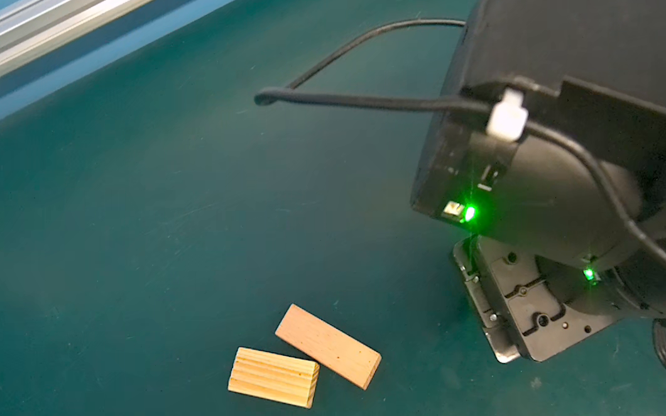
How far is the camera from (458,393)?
0.271 m

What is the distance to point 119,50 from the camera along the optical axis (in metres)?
0.494

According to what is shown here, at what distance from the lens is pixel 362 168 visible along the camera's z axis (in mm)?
369

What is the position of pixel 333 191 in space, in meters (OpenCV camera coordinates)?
(0.001, -0.009, 0.364)

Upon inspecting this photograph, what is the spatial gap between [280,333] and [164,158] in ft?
0.689

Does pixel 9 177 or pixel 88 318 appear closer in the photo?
pixel 88 318

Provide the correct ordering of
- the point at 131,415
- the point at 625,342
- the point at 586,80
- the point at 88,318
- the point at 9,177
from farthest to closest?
the point at 9,177, the point at 88,318, the point at 131,415, the point at 625,342, the point at 586,80

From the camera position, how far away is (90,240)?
1.287 ft

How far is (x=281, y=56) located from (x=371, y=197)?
7.22 inches

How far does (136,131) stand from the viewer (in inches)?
17.41

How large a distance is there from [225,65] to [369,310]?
0.289 meters

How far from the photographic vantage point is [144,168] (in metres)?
0.419

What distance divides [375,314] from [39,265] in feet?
1.009

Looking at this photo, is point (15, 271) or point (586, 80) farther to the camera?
point (15, 271)

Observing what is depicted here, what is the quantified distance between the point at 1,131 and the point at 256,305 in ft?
1.174

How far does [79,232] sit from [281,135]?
7.91 inches

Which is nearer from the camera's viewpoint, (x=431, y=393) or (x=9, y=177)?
(x=431, y=393)

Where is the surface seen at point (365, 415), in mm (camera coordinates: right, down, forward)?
(23, 135, 277)

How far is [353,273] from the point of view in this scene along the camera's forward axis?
0.326 metres

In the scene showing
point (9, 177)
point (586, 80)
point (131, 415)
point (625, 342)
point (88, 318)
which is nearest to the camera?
point (586, 80)

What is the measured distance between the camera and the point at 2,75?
0.425 metres

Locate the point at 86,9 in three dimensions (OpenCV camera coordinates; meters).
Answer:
(-0.220, -0.163, 0.420)

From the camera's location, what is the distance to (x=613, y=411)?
0.247 metres
